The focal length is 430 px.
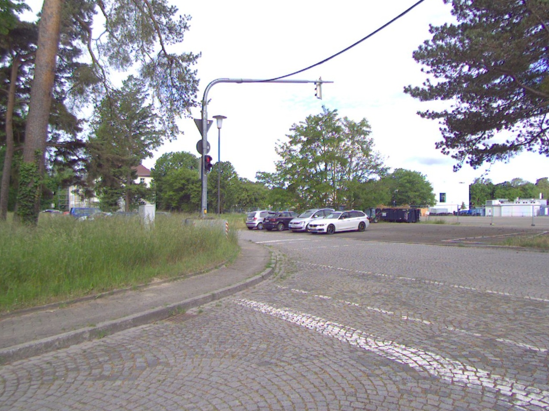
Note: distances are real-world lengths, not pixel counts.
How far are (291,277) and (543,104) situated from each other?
22.2 meters

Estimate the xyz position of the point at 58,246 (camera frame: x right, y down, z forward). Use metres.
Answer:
(-3.89, 0.72, 7.49)

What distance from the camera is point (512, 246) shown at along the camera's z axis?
16889 mm

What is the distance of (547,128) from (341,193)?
19.4m

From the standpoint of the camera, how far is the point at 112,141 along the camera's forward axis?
13925 millimetres

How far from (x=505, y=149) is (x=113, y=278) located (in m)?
23.4

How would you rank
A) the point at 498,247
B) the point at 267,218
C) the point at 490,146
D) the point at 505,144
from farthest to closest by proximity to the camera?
1. the point at 267,218
2. the point at 490,146
3. the point at 505,144
4. the point at 498,247

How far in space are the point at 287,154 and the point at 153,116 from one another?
28.7 meters

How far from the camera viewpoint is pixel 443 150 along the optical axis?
2620cm

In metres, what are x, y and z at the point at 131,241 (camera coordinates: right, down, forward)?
(-3.12, 0.75, 9.22)

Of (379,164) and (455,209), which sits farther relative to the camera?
(455,209)

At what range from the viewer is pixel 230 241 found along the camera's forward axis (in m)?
15.5

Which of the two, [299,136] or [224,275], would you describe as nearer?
[224,275]

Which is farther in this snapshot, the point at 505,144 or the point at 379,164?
the point at 379,164

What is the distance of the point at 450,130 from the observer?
25.1m

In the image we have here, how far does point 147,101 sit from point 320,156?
27011 mm

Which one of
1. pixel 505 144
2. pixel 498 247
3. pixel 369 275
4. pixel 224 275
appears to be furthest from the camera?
pixel 505 144

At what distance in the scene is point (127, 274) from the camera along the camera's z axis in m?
8.09

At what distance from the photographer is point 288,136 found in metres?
42.8

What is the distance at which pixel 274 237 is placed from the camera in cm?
2186

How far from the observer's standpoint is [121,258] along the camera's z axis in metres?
8.30

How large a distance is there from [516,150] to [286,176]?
18.7 m

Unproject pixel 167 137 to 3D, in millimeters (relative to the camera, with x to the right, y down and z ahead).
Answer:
(-3359, -2060, 13379)
